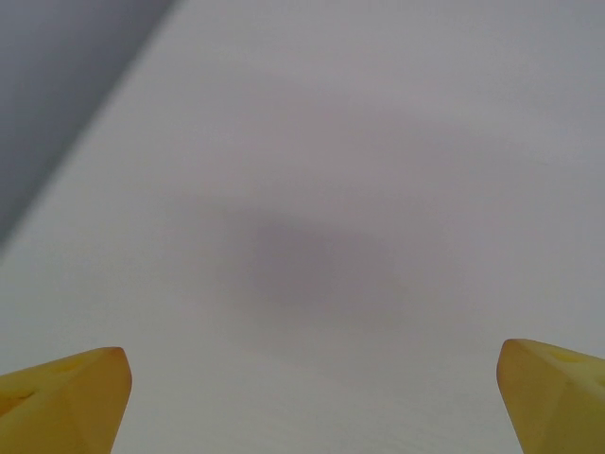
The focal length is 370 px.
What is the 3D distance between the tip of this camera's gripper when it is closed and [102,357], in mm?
48

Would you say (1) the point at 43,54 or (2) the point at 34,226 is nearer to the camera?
(2) the point at 34,226

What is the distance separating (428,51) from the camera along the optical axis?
342 millimetres

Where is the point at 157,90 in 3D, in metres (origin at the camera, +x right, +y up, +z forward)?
(-0.122, 0.117, 0.317)

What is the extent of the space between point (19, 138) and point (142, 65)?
11.7 centimetres

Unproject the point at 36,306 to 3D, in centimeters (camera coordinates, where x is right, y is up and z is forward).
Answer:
(-16.8, -5.1, 23.4)

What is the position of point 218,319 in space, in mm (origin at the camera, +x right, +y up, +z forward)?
(-51, -58, 233)

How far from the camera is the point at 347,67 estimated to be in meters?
0.332

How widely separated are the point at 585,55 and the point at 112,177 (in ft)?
1.414

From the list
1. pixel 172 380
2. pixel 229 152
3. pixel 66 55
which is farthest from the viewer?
pixel 66 55

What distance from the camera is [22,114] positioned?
29.8cm

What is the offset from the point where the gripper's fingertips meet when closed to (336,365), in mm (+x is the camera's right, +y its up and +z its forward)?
(20, -49, 129)

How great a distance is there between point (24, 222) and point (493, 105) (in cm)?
38.0

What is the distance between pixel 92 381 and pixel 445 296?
0.214m

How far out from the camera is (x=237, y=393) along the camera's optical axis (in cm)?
21.5

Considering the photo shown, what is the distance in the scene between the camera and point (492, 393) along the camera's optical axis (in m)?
0.216

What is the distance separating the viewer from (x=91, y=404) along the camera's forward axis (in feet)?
0.263

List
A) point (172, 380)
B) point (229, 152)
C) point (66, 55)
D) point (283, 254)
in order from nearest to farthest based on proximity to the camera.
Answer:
point (172, 380) < point (283, 254) < point (229, 152) < point (66, 55)

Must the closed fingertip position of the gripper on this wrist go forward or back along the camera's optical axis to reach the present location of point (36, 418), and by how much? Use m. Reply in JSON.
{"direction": "back", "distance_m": 0.028}

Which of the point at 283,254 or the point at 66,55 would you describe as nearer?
the point at 283,254

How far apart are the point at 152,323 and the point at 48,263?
0.285 ft

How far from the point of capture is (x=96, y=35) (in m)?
0.349

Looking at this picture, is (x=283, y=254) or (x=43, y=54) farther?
(x=43, y=54)

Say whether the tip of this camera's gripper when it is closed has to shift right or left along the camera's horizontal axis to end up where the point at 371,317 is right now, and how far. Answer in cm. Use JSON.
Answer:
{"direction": "right", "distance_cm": 4.4}

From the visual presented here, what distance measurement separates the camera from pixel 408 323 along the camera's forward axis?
233 millimetres

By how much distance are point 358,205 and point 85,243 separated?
193mm

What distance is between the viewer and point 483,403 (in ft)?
0.701
